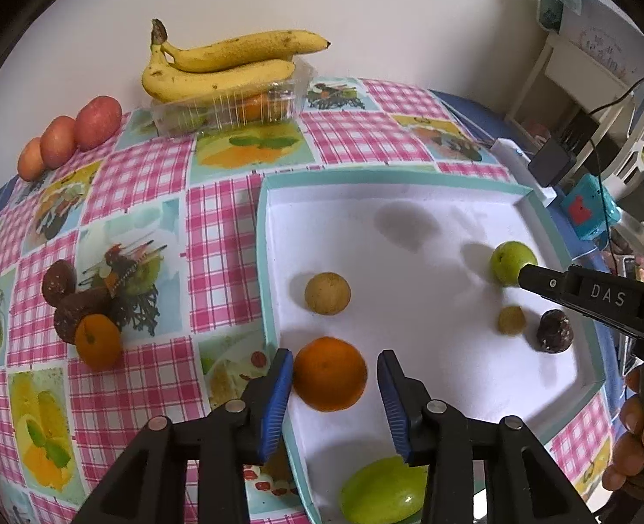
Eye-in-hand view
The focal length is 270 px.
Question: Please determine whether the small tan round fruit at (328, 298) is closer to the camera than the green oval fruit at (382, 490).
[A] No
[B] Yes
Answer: A

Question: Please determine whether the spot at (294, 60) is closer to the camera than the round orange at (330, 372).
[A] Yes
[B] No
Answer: B

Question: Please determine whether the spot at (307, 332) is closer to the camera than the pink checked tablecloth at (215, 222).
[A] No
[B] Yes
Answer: B

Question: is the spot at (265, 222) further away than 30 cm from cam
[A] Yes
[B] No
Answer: B

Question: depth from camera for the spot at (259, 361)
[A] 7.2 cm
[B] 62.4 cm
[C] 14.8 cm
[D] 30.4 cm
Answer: C

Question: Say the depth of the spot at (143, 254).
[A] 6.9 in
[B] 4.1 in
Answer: A

